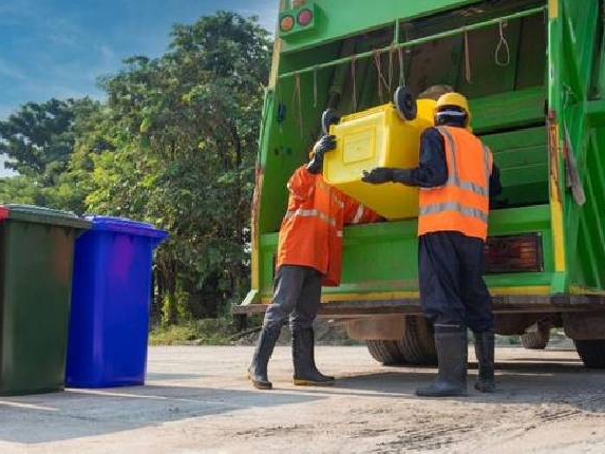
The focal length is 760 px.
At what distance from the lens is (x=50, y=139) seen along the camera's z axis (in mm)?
40308

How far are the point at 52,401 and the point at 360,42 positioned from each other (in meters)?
3.37

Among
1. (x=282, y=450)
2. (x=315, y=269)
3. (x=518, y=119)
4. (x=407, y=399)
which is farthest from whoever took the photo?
(x=518, y=119)

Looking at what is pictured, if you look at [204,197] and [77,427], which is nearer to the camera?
[77,427]

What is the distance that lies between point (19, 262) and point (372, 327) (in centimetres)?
246

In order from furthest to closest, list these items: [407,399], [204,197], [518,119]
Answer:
[204,197] → [518,119] → [407,399]

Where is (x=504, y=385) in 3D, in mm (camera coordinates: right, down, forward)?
(1202, 948, 4553)

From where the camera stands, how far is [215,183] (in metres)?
14.7

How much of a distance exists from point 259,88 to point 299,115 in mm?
10747

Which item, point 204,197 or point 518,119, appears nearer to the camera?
point 518,119

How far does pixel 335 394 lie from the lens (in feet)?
13.6

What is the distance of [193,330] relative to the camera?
1471 centimetres

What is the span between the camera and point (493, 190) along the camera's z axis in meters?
4.37

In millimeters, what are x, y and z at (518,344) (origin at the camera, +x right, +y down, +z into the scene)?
(3214, 1749, 11345)

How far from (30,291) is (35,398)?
559 millimetres

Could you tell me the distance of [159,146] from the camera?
15.8 metres

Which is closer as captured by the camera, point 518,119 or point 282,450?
point 282,450

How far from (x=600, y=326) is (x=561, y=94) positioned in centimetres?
183

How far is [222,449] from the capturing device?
2463mm

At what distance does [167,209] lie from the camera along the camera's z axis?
15025 mm

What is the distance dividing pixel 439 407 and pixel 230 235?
11.9 metres

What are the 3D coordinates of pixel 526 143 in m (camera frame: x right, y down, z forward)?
(1.56, -0.59, 5.33)

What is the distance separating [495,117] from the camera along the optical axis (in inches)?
217
